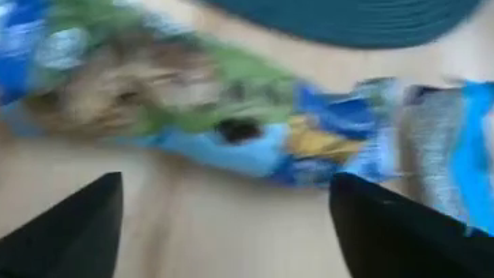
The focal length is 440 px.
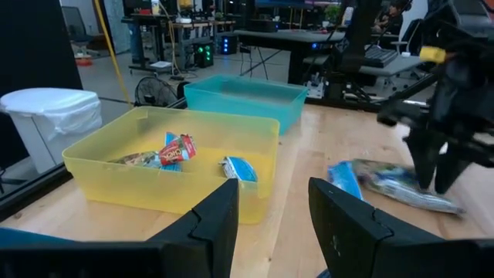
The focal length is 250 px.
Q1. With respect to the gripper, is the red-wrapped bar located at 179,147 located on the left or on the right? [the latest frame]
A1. Left, judging by the image.

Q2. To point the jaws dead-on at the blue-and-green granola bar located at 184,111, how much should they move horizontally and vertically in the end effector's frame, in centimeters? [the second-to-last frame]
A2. Shift it 1.1 cm to the left and 2.2 cm up.

